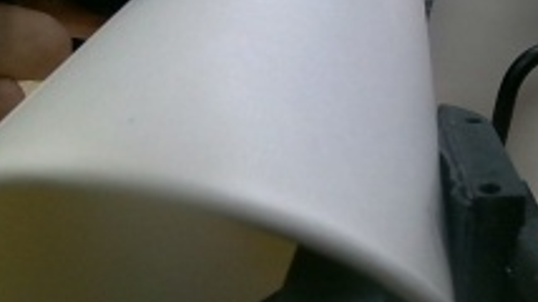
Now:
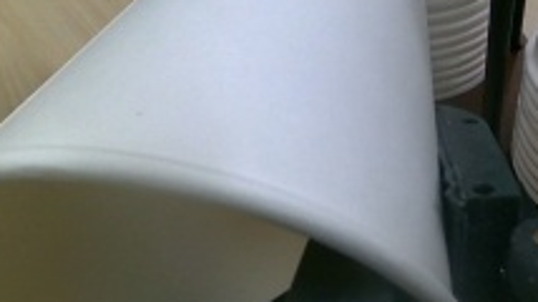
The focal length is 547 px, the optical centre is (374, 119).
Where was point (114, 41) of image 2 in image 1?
moved
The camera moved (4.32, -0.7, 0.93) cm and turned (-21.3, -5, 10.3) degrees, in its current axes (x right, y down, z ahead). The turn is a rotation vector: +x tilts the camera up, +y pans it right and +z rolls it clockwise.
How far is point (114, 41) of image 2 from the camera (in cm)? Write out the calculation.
Match in image 1: it moved, so can't triangulate
Depth by eye ≈ 7.7 cm
